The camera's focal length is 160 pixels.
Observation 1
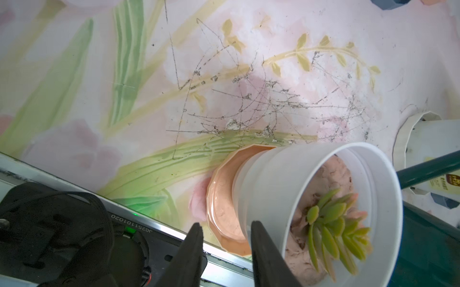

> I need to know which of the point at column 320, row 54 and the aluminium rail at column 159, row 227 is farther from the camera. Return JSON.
{"answer": "point at column 320, row 54"}
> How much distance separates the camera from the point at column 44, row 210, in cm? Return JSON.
{"answer_cm": 14.3}
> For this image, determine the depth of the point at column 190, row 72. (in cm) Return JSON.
{"answer_cm": 18.6}
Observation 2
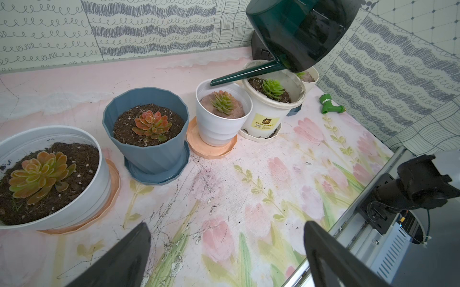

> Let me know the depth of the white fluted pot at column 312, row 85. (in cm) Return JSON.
{"answer_cm": 48.0}
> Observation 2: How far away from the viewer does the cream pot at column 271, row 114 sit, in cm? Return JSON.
{"answer_cm": 39.0}
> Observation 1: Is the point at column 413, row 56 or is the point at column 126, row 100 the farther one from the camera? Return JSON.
{"answer": "point at column 413, row 56"}
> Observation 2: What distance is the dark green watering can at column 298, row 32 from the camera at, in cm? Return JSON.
{"answer_cm": 26.9}
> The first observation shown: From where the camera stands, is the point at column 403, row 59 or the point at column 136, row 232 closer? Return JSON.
{"answer": "point at column 136, row 232"}
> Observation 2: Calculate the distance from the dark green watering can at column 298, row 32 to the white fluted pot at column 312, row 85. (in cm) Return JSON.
{"answer_cm": 25.1}
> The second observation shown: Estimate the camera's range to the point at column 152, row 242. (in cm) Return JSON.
{"answer_cm": 28.6}
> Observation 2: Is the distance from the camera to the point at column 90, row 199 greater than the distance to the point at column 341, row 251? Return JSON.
{"answer": true}
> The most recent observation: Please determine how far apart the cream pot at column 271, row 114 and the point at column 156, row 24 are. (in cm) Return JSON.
{"answer_cm": 49.2}
